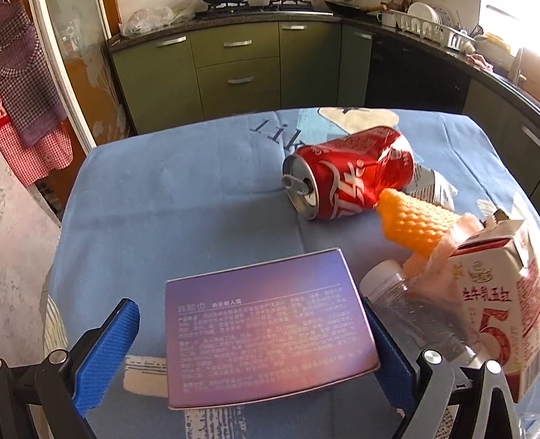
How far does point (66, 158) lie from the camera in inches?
27.20

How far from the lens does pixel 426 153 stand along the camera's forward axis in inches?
11.67

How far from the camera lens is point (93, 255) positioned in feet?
0.636

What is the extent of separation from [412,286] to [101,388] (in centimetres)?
17.4

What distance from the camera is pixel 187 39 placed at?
3.354 ft

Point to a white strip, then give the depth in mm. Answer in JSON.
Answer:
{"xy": [142, 375], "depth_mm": 135}

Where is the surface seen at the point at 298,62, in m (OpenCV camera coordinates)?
(0.188, -0.902, 1.295)

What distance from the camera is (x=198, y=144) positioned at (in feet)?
0.918

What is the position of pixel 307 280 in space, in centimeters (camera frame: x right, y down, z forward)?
(1.5, 2.3, 9.9)

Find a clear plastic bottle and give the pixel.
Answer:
(412, 307)

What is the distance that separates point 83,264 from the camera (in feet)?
0.616

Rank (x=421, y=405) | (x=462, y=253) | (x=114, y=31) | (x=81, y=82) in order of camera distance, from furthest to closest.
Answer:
(x=114, y=31) → (x=81, y=82) → (x=462, y=253) → (x=421, y=405)

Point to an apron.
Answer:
[16, 79]

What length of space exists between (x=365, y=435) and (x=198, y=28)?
1.457 metres

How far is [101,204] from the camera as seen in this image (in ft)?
0.745

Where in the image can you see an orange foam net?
(412, 223)

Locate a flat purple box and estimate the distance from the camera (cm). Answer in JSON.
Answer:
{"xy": [265, 324], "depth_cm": 8.8}

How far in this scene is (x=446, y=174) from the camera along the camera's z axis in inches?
10.69

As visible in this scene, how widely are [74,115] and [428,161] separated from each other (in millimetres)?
875

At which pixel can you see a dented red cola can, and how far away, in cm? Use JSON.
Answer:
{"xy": [349, 176], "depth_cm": 18.3}

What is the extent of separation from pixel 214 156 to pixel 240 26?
48.03 inches

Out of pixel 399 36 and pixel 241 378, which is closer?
pixel 241 378

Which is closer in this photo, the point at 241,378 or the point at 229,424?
the point at 241,378
